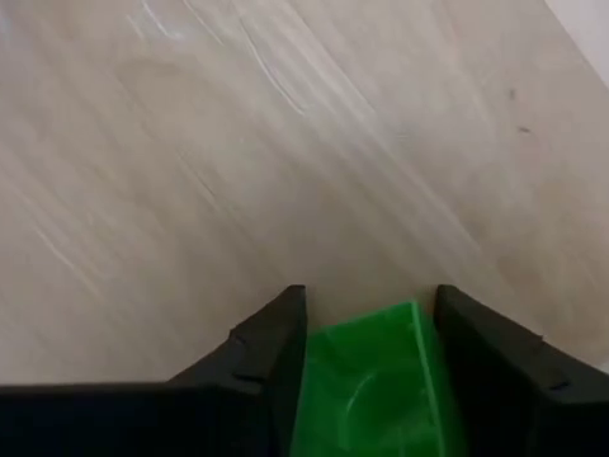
The green block seen at (373, 380) — depth (mm)?
105
Camera distance of the spot at pixel (369, 349) (mm)?
105
Along the viewing direction, how far away is the spot at pixel (17, 338) (mm)?
125
What distance separates the spot at pixel (462, 89) from the camera (mm)?
98
Taking 90 mm as the threshold, is the spot at pixel (14, 315) beyond it from the camera? Write 1 for yes and 0 for no.
1
Next, the distance between the green block seen at (373, 380) and the spot at pixel (462, 89). [mm]
77
